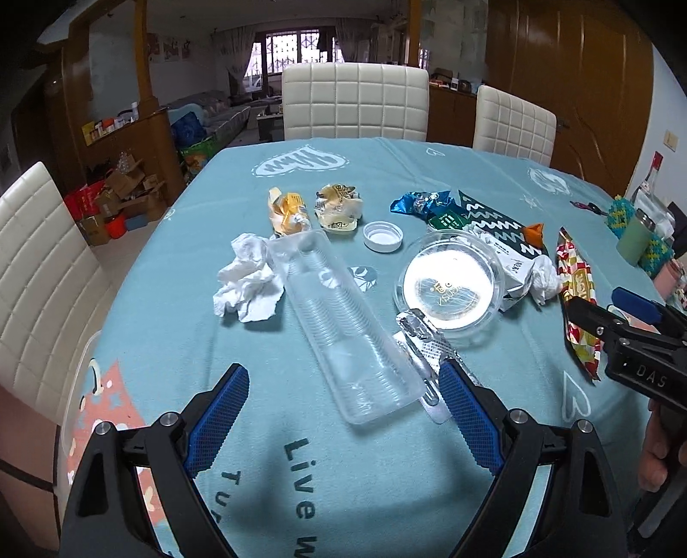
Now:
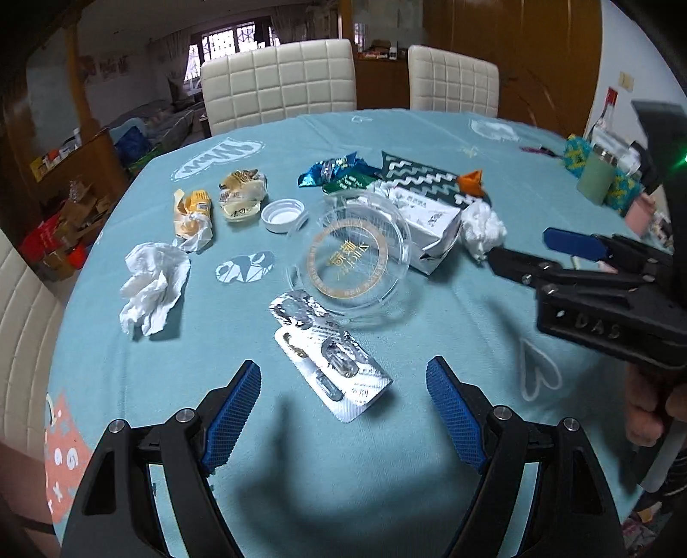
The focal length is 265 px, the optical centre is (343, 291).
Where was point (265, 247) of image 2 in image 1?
[366, 263]
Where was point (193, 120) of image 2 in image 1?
[248, 117]
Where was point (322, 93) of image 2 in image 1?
[397, 118]
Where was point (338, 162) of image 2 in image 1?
[431, 197]
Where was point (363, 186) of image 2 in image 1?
[459, 226]
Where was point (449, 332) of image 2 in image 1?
[516, 360]
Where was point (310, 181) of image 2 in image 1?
[402, 209]
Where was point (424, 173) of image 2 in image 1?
[496, 219]
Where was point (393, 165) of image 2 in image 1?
[470, 207]
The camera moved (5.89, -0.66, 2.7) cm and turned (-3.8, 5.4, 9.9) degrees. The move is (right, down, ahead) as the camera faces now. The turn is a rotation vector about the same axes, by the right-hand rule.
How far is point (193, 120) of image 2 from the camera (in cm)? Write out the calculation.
Match in image 1: (248, 117)
Lens distortion: too large to triangulate
Estimated depth: about 313.8 cm
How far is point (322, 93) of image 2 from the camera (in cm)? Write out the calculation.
Match in image 1: (397, 118)
Lens distortion: too large to triangulate
Estimated depth: about 54.5 cm
